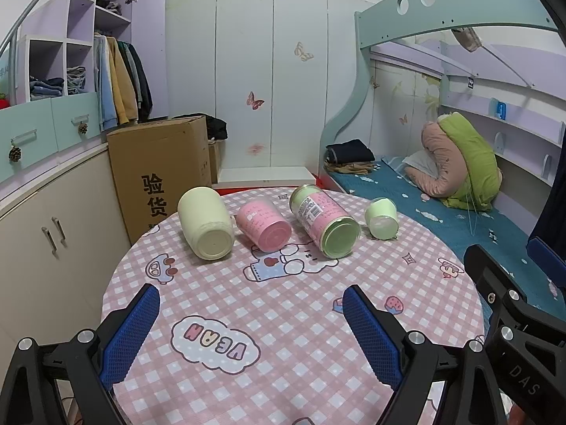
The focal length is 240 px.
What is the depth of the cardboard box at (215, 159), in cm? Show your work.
True span ~ 26.7 cm
Endpoints: (215, 140), (215, 183)
Span in pixels = 183 - 140 = 43 px
Distance from the camera = focal length * true span / span in pixels = 240 * 26.7 / 43 = 149.0 cm
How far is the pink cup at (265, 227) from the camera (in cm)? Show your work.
True span ~ 8.3 cm
Endpoints: (246, 204), (281, 247)
Span in pixels = sqrt((281 - 246)**2 + (247 - 204)**2) = 55 px
Distance from the camera = focal length * true span / span in pixels = 240 * 8.3 / 55 = 36.2 cm
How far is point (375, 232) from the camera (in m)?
0.366
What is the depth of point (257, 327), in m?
0.239
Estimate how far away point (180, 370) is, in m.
0.190
